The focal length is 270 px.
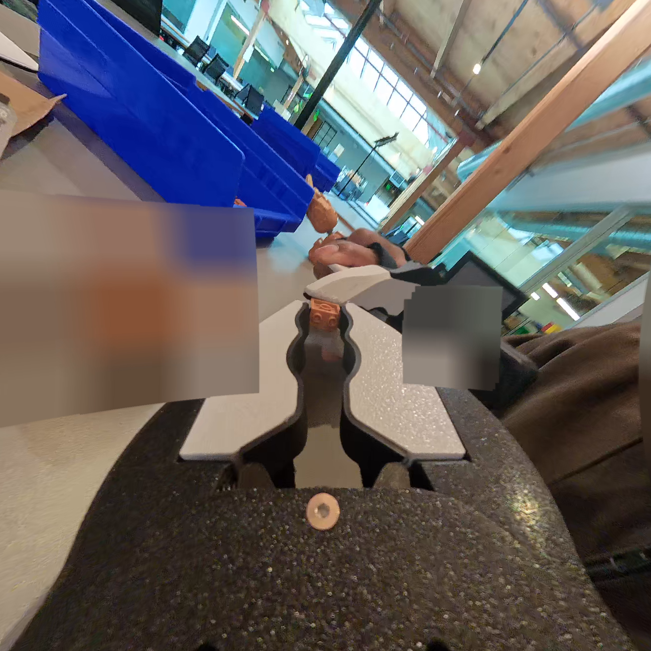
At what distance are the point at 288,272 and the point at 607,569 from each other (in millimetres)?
415

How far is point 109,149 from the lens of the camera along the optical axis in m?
0.31

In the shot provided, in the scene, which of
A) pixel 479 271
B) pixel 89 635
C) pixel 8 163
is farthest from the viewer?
pixel 479 271

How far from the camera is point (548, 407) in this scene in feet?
0.93

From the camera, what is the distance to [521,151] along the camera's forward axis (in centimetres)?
150.5

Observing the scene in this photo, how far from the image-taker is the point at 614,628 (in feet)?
0.13

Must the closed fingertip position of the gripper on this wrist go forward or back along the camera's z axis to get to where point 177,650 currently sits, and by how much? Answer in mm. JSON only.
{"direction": "back", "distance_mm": 108}

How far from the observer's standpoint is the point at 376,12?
4.63 meters

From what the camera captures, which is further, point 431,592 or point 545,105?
point 545,105

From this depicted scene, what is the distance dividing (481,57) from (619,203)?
10.645ft

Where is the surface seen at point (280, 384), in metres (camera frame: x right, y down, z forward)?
(-0.013, 0.018, 0.082)

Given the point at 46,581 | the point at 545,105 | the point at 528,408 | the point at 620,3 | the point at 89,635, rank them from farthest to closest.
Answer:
the point at 620,3 → the point at 545,105 → the point at 528,408 → the point at 46,581 → the point at 89,635

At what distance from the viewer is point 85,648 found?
3.6cm

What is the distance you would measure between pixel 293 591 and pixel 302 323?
92 mm

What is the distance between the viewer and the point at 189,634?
37 millimetres

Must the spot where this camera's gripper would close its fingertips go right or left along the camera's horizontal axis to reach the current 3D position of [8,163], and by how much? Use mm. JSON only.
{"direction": "left", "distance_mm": 231}

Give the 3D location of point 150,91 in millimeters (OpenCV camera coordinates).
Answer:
(-174, -232, 270)

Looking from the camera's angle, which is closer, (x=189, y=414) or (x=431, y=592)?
(x=431, y=592)

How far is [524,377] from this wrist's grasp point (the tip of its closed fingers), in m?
0.14

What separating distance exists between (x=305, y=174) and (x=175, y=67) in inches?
22.59

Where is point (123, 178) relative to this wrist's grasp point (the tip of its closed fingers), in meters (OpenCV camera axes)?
(-0.213, -0.147, 0.146)

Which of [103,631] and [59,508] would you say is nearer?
[103,631]

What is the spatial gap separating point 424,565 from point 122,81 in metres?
0.43

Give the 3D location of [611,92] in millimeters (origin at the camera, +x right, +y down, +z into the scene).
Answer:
(2113, -1725, 2018)

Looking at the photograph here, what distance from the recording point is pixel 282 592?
4.1 cm

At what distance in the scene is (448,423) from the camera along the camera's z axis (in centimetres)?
7.0
